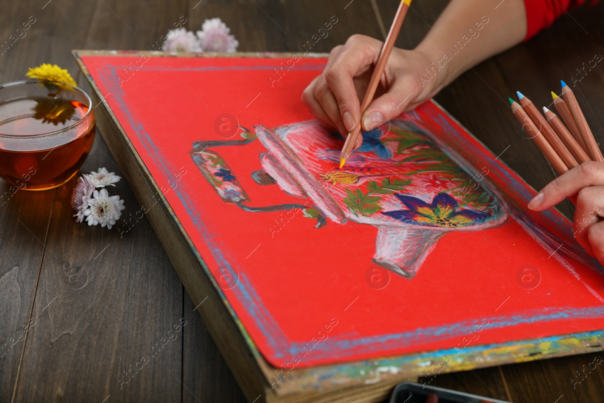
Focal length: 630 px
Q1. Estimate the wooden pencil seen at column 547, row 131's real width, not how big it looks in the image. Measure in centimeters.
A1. 0.7 centimeters

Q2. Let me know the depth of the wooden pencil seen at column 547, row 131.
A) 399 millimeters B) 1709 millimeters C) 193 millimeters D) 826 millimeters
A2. A

